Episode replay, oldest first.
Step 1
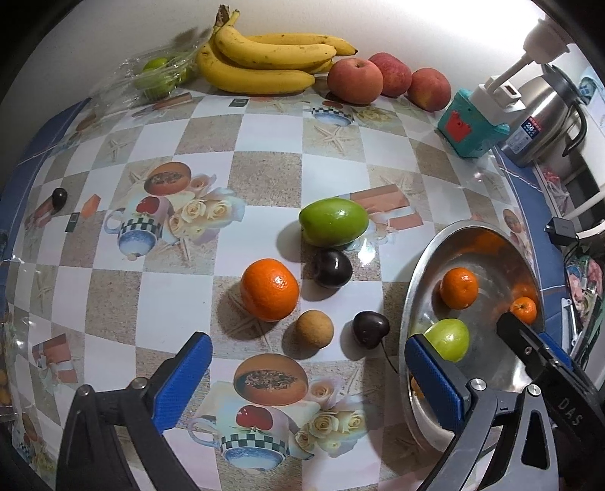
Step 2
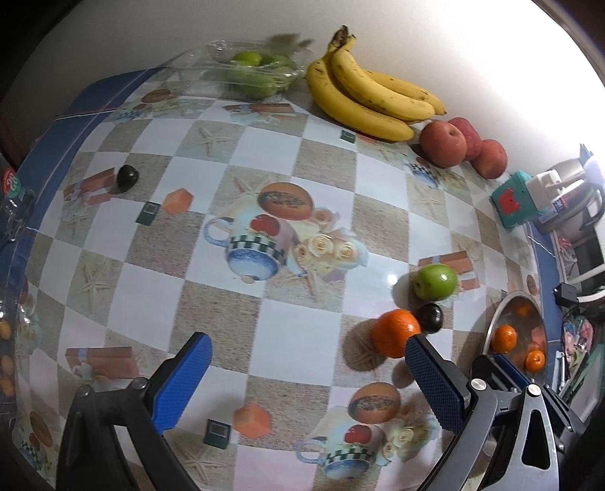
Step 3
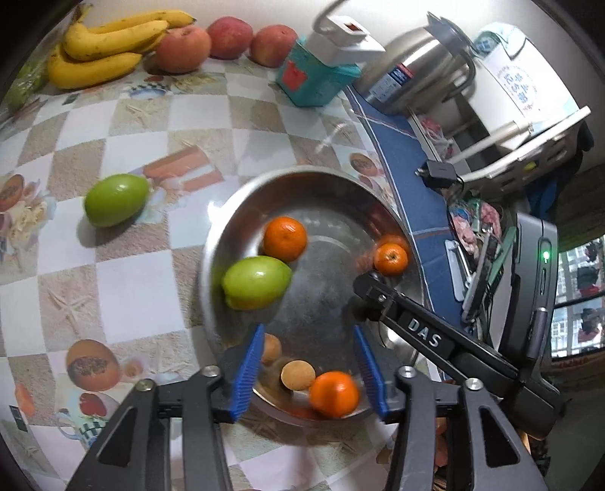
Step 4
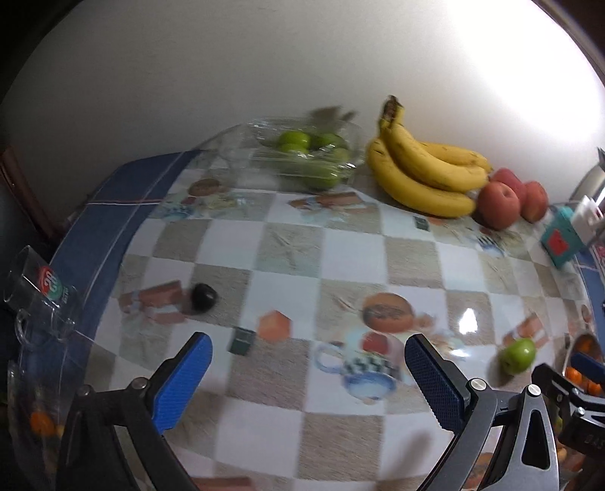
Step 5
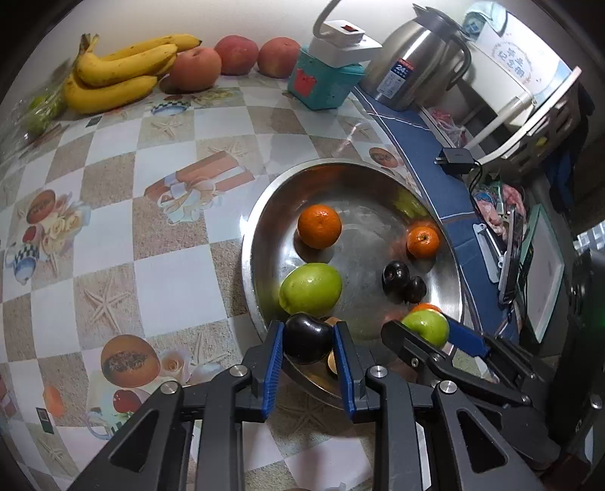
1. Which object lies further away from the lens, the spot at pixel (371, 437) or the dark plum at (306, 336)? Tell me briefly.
The spot at pixel (371, 437), by depth.
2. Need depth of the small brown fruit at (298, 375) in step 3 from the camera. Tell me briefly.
Its depth is about 16.4 centimeters.
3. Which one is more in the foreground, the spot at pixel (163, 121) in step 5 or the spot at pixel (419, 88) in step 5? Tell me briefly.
The spot at pixel (163, 121) in step 5 sits closer.
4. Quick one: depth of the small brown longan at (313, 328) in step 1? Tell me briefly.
Its depth is about 14.6 centimeters.
